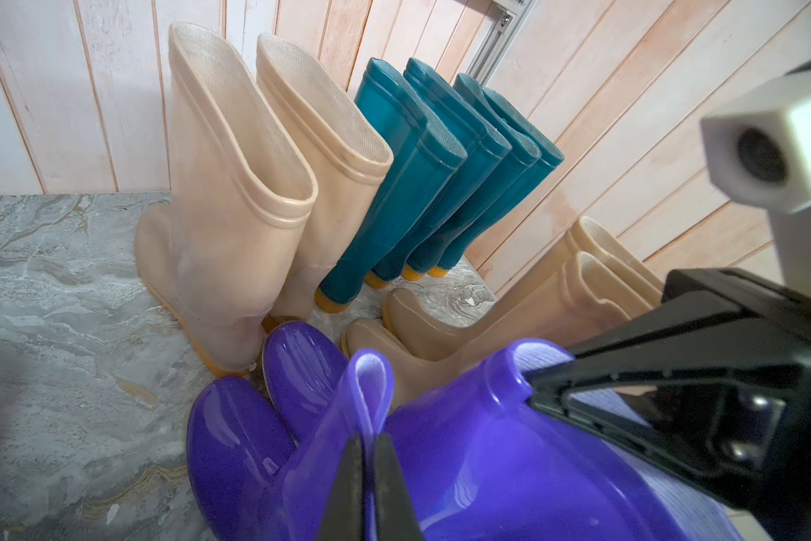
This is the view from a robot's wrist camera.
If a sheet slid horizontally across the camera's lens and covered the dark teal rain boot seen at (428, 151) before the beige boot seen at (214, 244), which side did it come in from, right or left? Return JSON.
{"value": "right"}
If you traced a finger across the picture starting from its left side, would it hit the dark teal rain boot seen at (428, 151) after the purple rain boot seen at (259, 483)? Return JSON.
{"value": "yes"}
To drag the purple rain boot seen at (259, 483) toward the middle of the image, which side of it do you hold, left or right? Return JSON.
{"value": "right"}
